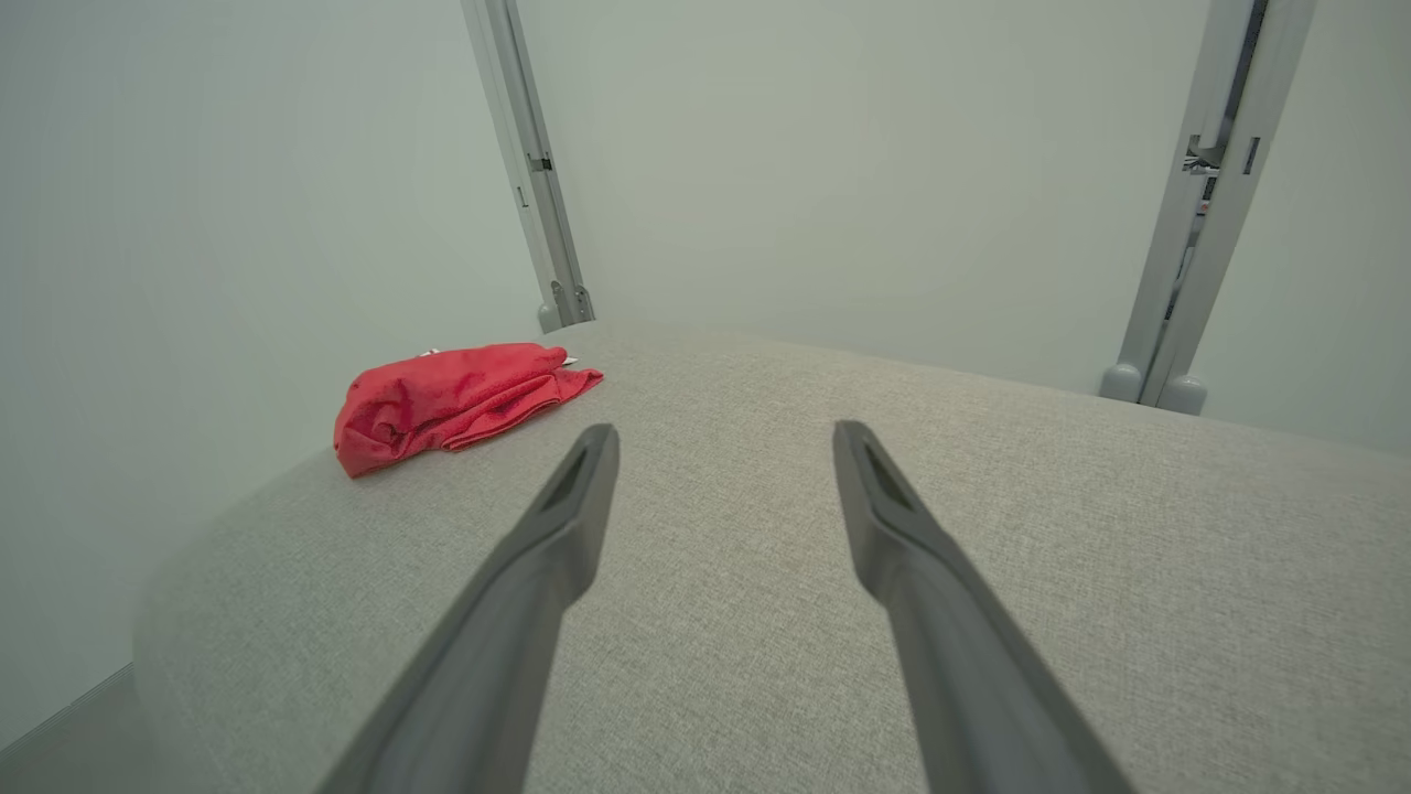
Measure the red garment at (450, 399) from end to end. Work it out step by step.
Physical size ≈ 18.0 cm
Edge pixels: (335, 430), (565, 370)
Apparent size = sqrt((565 - 335)^2 + (430 - 370)^2) = 238 px
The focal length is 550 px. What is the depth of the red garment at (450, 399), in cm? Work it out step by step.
Distance = focal length * physical size / apparent size = 550 * 18.0 / 238 = 41.6 cm
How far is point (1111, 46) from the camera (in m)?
0.54
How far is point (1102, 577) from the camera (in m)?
0.25
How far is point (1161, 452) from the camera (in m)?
0.33
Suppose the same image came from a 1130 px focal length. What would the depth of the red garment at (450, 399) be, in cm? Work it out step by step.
Distance = focal length * physical size / apparent size = 1130 * 18.0 / 238 = 85.5 cm
